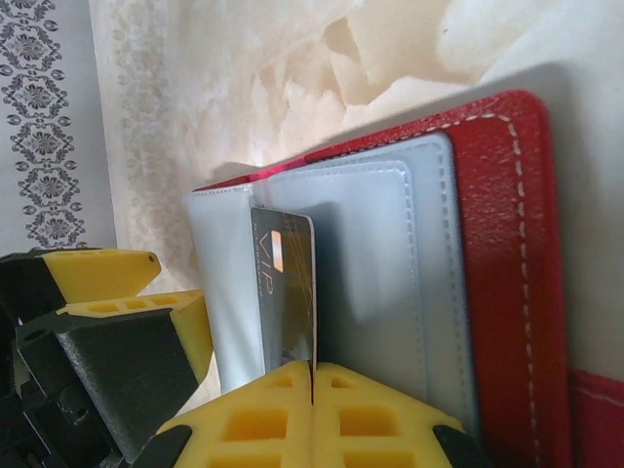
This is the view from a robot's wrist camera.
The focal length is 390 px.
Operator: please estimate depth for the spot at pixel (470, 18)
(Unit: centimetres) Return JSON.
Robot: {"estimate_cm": 6.3}
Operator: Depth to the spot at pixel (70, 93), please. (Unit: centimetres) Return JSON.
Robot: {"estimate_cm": 51.7}
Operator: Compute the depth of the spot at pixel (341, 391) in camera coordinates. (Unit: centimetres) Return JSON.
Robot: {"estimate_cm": 7.5}
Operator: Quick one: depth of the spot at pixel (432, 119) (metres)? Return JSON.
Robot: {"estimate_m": 0.065}
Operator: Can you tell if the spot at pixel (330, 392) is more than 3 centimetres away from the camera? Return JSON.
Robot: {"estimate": true}
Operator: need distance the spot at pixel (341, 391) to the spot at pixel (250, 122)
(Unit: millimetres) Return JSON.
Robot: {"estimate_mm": 98}
